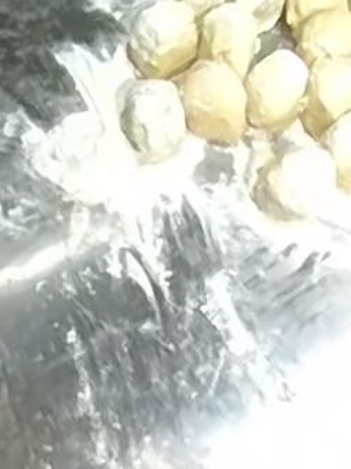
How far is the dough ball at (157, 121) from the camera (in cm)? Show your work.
Opposite edges: (152, 79), (152, 163)
Actual span ~ 6.3 cm
Apparent span = 163 - 79 = 84 px
Focal length ~ 770 px
Distance from the camera = focal length * actual span / apparent span = 770 * 6.3 / 84 = 57.8 cm
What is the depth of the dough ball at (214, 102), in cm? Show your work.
Opposite edges: (210, 60), (211, 141)
Actual span ~ 6.2 cm
Apparent span = sqrt((211 - 210)**2 + (141 - 60)**2) = 81 px
Distance from the camera = focal length * actual span / apparent span = 770 * 6.2 / 81 = 58.9 cm
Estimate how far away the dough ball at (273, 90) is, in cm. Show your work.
Opposite edges: (277, 49), (277, 130)
Actual span ~ 6.2 cm
Apparent span = 130 - 49 = 81 px
Distance from the camera = focal length * actual span / apparent span = 770 * 6.2 / 81 = 58.9 cm
